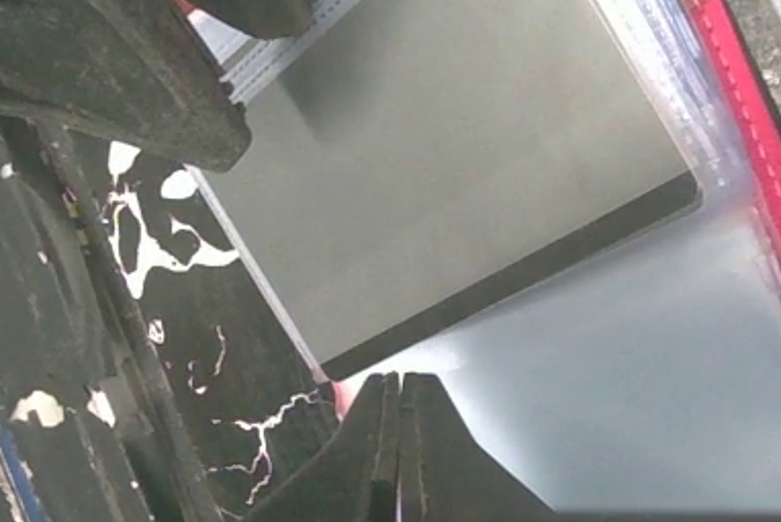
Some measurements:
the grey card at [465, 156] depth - 5.6 in.
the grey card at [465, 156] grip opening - 2.1 in.
